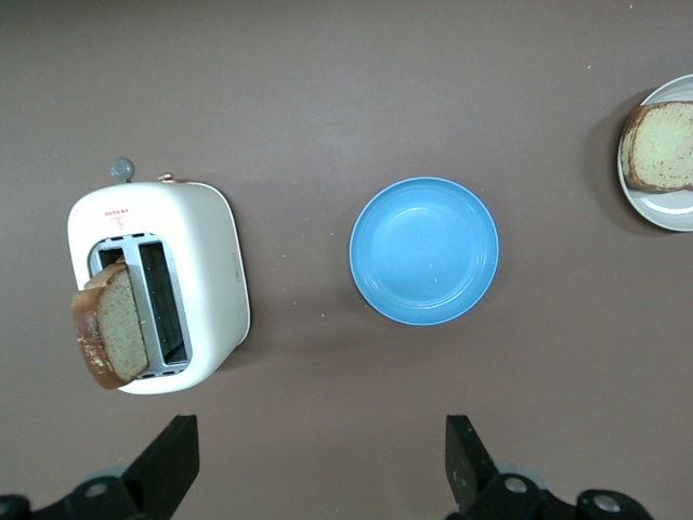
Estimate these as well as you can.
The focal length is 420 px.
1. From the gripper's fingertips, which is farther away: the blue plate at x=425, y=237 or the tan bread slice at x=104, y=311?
The blue plate.
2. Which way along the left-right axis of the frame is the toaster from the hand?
Left.
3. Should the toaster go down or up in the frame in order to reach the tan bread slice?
Down.
